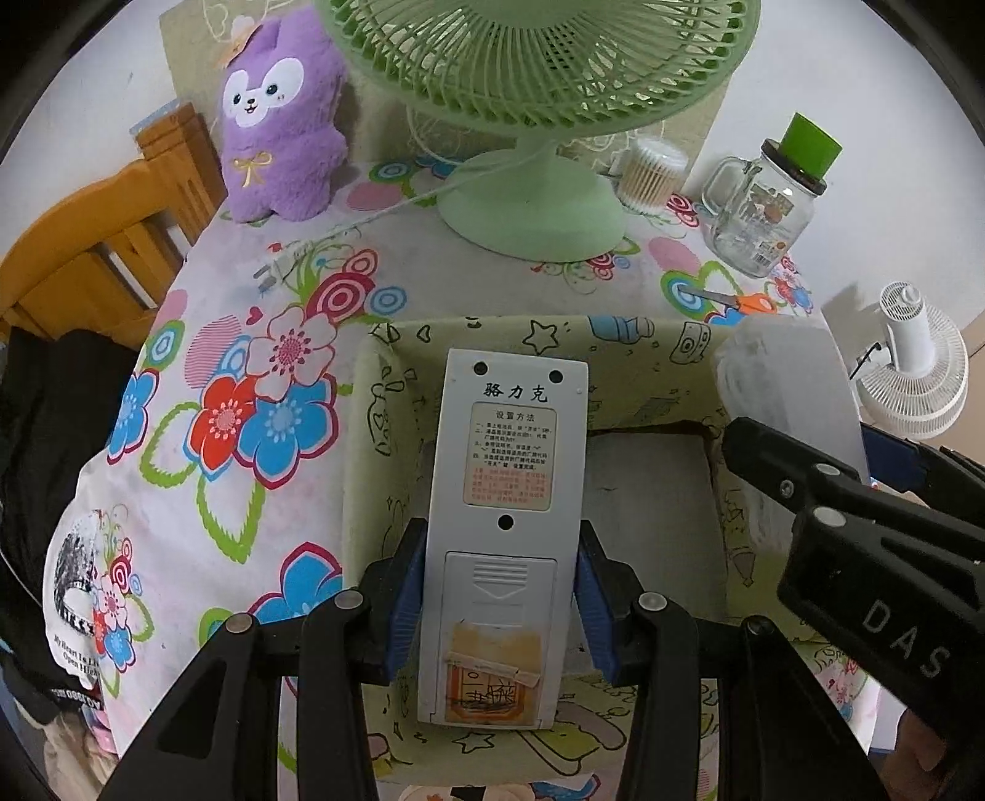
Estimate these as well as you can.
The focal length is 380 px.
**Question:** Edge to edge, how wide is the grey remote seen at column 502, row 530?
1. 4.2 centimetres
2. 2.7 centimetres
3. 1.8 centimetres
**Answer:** 1

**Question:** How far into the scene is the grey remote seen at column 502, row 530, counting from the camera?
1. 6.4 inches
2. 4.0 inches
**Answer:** 2

